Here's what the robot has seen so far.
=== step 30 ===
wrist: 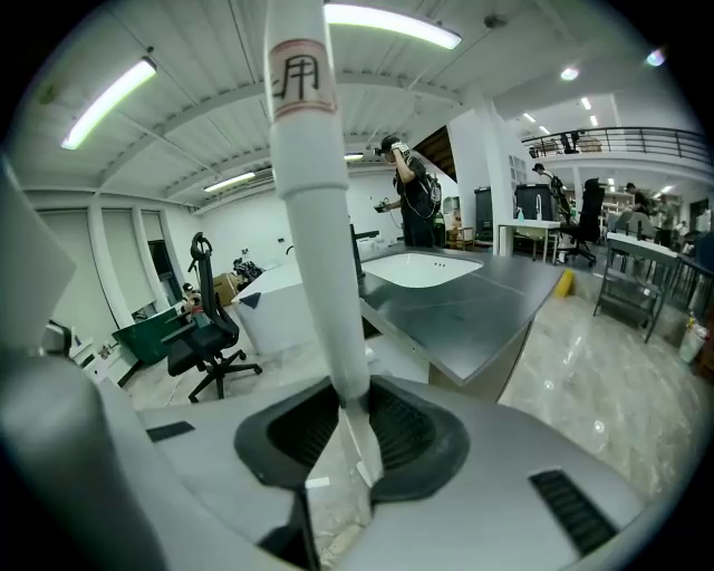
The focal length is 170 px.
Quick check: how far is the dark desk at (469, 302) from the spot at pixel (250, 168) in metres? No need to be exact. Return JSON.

{"value_m": 4.38}

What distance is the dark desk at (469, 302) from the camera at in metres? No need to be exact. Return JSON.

{"value_m": 0.24}

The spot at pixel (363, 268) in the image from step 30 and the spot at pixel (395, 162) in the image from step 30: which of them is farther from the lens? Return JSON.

{"value": "spot at pixel (395, 162) in the image from step 30"}

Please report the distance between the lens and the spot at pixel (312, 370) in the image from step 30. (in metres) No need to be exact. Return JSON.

{"value_m": 1.16}

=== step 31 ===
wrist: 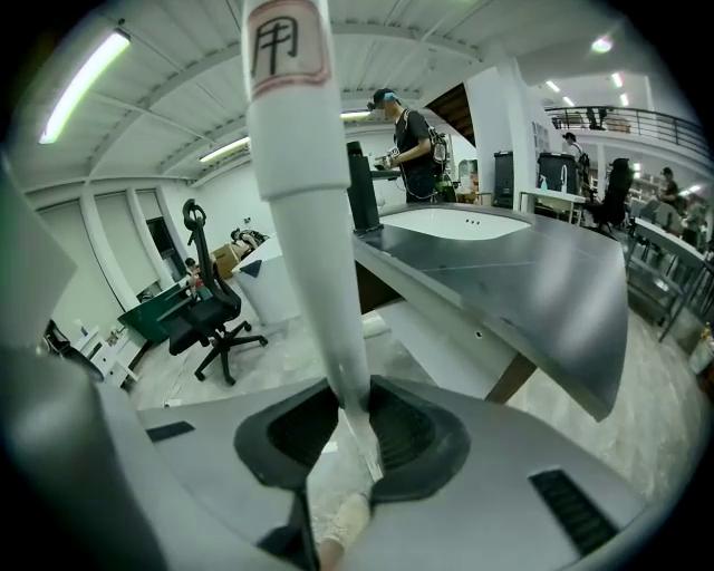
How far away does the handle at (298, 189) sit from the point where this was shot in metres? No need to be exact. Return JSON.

{"value_m": 0.05}

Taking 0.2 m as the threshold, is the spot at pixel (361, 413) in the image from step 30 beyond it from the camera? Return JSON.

{"value": false}

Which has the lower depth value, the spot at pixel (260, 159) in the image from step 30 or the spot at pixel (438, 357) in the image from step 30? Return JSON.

{"value": "spot at pixel (438, 357) in the image from step 30"}

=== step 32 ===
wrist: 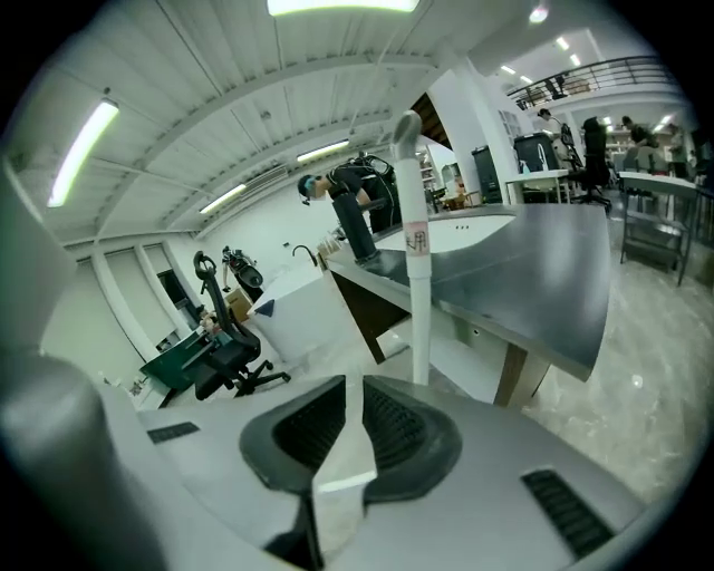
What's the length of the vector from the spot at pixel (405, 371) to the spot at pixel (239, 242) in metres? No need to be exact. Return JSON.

{"value_m": 4.77}

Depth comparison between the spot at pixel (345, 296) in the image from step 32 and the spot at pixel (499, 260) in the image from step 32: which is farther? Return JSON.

{"value": "spot at pixel (345, 296) in the image from step 32"}

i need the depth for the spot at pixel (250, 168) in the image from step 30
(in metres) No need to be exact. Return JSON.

{"value_m": 2.76}

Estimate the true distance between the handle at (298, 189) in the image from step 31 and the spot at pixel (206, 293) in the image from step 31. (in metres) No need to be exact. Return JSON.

{"value_m": 2.82}

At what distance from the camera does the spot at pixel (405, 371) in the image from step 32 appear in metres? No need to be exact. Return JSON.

{"value_m": 0.90}

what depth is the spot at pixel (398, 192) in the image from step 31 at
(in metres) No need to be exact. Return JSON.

{"value_m": 4.28}

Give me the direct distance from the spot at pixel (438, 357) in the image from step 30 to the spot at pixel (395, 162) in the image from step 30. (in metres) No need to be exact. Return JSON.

{"value_m": 1.70}

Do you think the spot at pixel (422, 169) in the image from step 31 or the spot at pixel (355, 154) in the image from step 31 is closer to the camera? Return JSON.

{"value": "spot at pixel (355, 154) in the image from step 31"}

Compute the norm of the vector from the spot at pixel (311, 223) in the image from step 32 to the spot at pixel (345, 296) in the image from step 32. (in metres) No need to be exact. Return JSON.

{"value_m": 3.90}

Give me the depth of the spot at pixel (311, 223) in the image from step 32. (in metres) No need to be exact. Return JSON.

{"value_m": 4.11}

